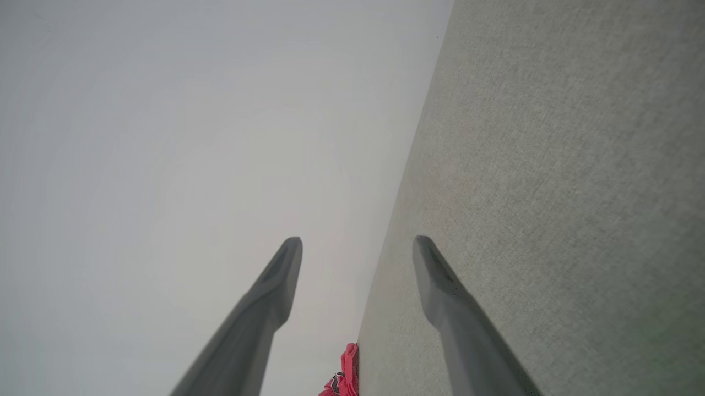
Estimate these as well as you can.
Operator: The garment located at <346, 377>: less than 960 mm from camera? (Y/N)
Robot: Y.
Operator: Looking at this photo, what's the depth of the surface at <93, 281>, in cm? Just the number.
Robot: 69.0
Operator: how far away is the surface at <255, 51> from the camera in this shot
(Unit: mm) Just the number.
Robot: 496
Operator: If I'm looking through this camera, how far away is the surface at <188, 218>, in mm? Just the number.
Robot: 653
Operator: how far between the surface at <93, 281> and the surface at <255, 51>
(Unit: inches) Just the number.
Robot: 28.6
